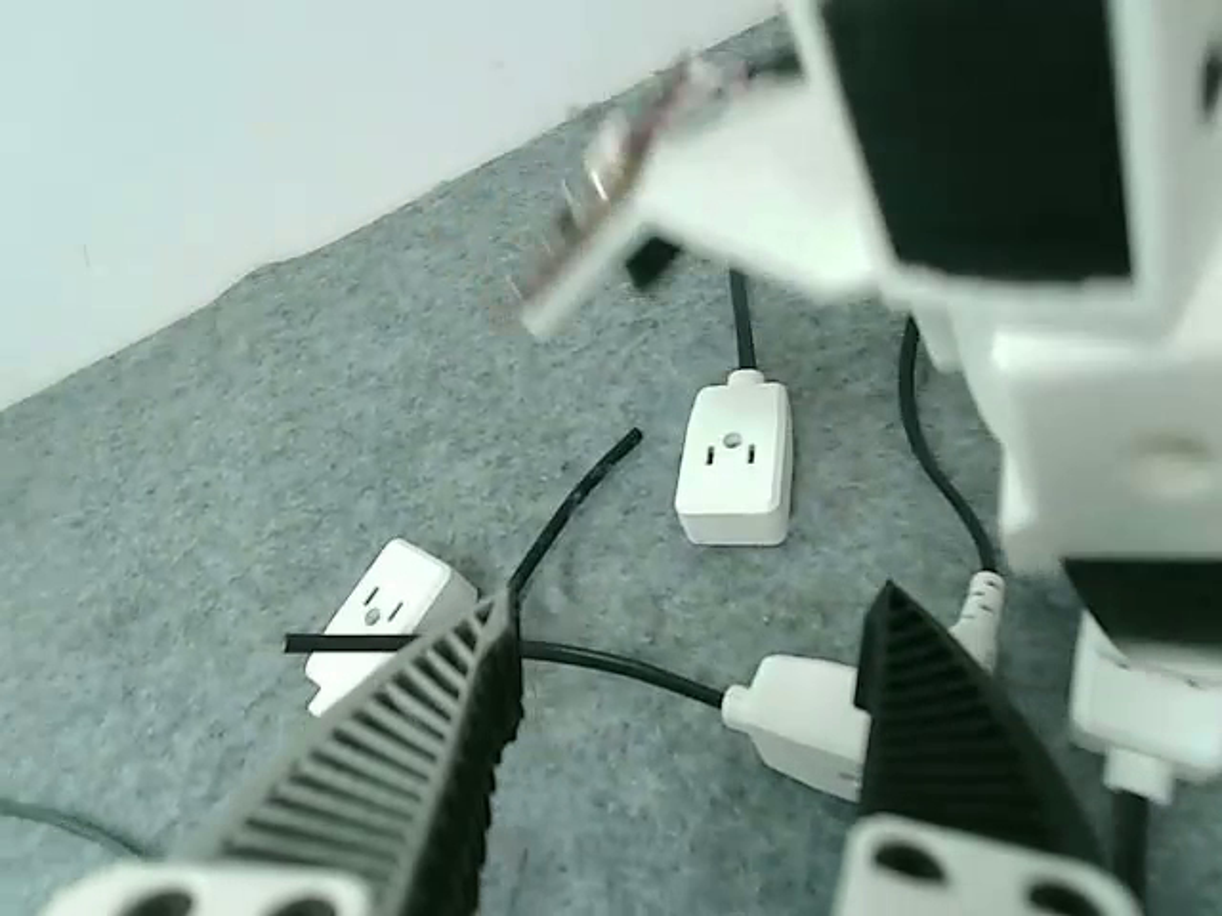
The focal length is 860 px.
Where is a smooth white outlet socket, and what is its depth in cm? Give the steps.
Location: (736, 460)
Opposite edges: (682, 457), (791, 457)
Apparent size = 791 − 682 = 109 px
Physical size ≈ 3.1 cm
Distance from the camera = focal length × physical size / apparent size = 860 × 3.1 / 109 = 24.5 cm
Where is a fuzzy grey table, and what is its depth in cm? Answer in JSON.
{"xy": [231, 439], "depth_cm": 37.3}
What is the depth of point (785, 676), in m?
0.20
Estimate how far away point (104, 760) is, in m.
0.28
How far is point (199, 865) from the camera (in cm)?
7.3
